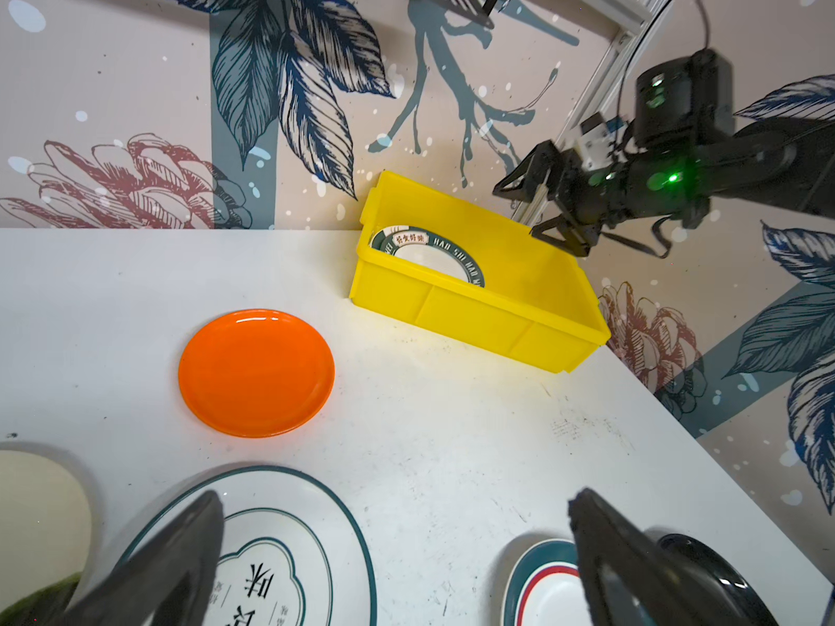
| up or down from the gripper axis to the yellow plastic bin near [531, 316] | Down. |
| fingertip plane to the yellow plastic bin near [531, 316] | 342 mm. |
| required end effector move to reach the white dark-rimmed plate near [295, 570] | Left by 78 mm, down by 208 mm, forward by 95 mm. |
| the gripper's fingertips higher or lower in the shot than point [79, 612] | Higher. |
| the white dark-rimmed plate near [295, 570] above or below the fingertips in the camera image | Below. |
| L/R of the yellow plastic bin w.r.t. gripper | Right. |
